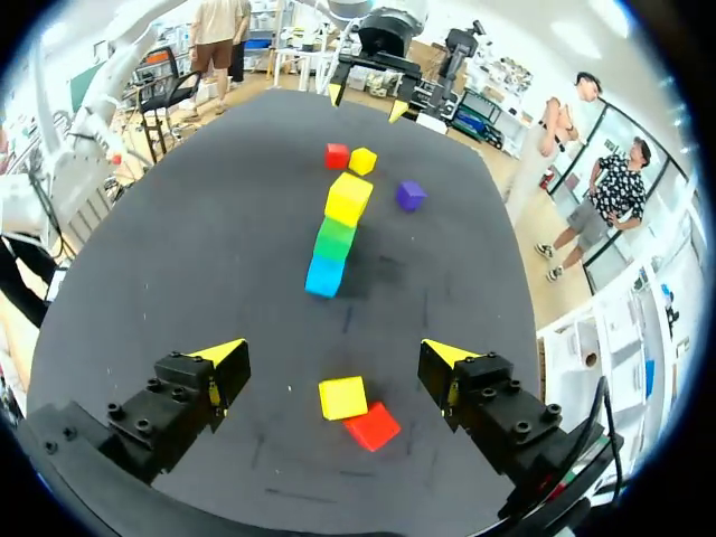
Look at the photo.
For my lab report, what is the width of the purple cube at (411, 195)? A rough figure will do. Reply in plain English.

Probably around 0.04 metres.

Distance from camera: which is greater, the purple cube at (411, 195) or the red cube at (374, 427)? Reply in plain English.

Farther: the purple cube

